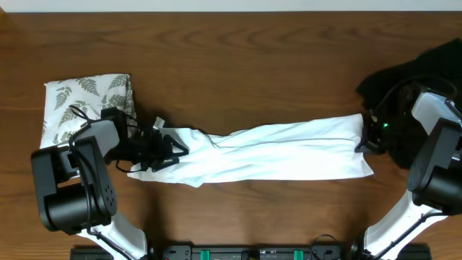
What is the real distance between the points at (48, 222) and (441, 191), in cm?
58.5
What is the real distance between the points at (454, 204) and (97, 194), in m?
0.540
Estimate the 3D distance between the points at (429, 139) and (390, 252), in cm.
25.3
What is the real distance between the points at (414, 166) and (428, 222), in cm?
10.2
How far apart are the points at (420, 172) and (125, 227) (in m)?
0.519
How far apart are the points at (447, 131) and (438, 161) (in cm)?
4.7
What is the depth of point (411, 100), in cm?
71.0
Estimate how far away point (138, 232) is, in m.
0.684
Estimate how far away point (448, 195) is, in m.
0.502
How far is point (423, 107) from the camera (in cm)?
65.5
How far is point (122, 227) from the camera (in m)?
0.601
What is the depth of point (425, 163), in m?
0.511
